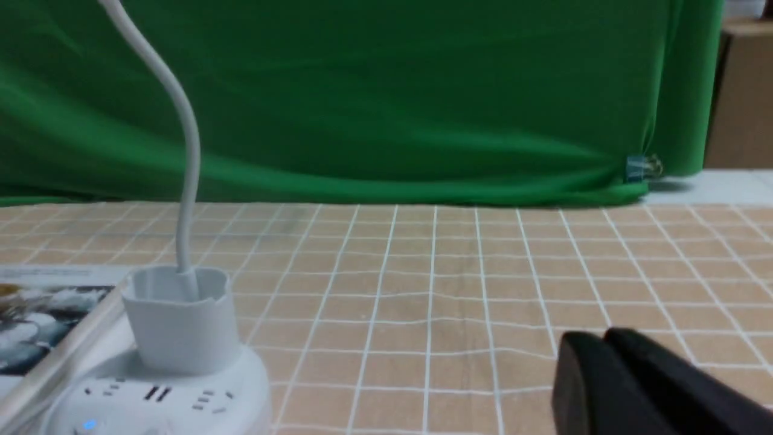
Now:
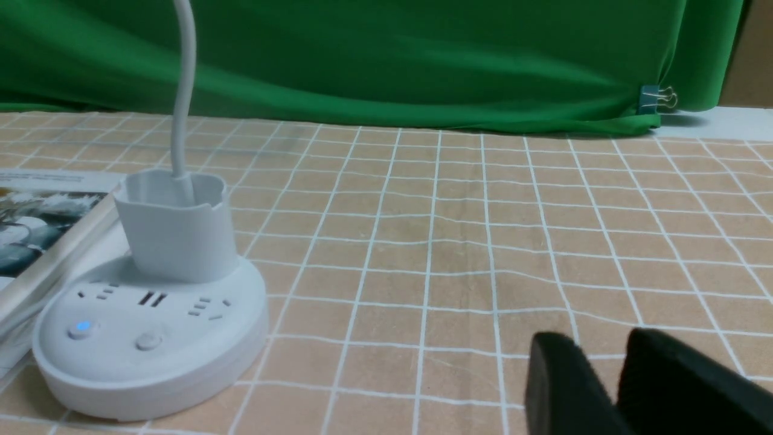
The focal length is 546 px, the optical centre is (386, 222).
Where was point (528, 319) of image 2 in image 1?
[530, 399]
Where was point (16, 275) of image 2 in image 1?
[24, 374]
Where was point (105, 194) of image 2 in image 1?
[112, 288]
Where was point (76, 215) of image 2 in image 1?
[84, 310]
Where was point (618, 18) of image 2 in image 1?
[597, 96]
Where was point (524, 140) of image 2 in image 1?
[517, 212]
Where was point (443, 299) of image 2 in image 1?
[444, 381]
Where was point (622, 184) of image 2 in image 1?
[615, 254]
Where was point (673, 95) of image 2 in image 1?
[657, 164]
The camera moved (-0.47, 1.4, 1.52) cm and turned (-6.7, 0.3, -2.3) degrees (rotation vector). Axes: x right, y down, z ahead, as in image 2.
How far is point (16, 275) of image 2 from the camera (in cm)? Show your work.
Same point in image 1: (24, 374)
Lens distortion: small
With the camera's turn undone = (24, 374) rotated by (6.7, -0.3, 2.3) degrees = (24, 293)
Parallax in y = 293 - 275 = 18 px
Pixels from centre = 293 - 222 = 71 px
Depth = (focal length * move down - pixels from centre * move ahead) / parallax = (546 * 1.4 - 71 * 1.52) / 18 = (764.4 - 107.92) / 18 = 656.48 / 18 = 36.5 cm
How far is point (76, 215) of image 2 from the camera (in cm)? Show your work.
Same point in image 1: (84, 310)
Lens distortion: small
With the camera's turn undone = (84, 310) rotated by (6.7, -0.3, 2.3) degrees = (81, 233)
Parallax in y = 233 - 215 = 18 px
Pixels from centre = 233 - 222 = 11 px
Depth = (focal length * move down - pixels from centre * move ahead) / parallax = (546 * 1.4 - 11 * 1.52) / 18 = (764.4 - 16.72) / 18 = 747.68 / 18 = 41.5 cm
